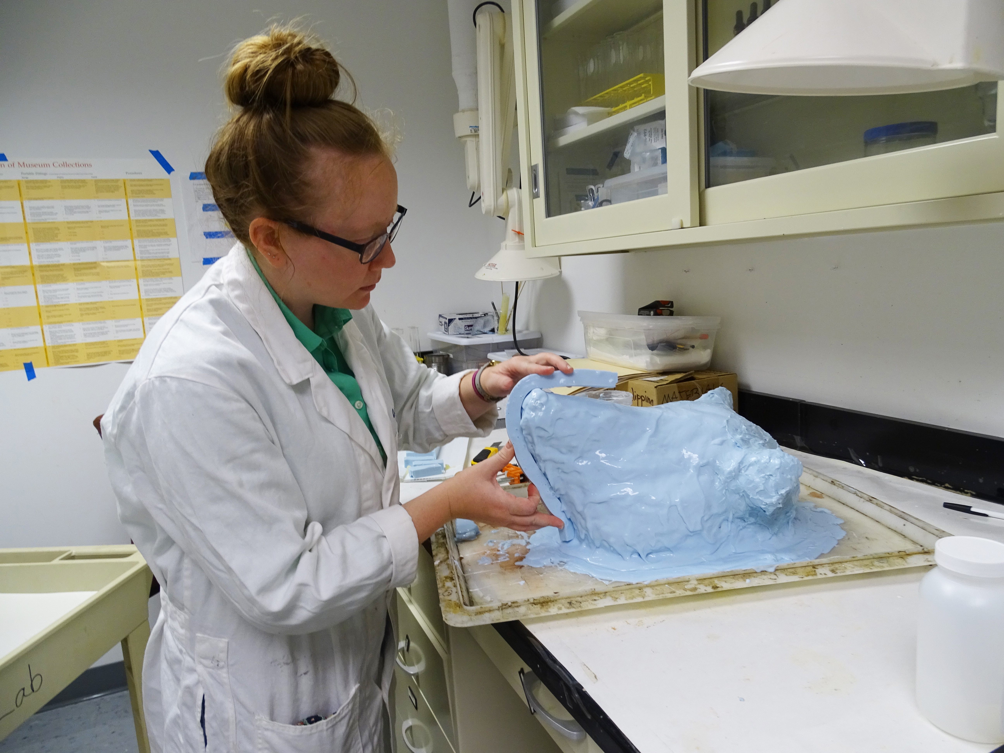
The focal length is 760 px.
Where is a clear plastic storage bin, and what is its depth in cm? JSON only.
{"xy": [650, 340], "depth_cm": 157.6}
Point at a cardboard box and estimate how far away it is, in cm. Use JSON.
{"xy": [681, 387], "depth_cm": 151.0}
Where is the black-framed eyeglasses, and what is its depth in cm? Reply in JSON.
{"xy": [358, 248], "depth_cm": 105.7}
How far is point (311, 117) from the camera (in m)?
1.012
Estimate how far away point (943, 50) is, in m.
0.782
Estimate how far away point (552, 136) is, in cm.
170.8
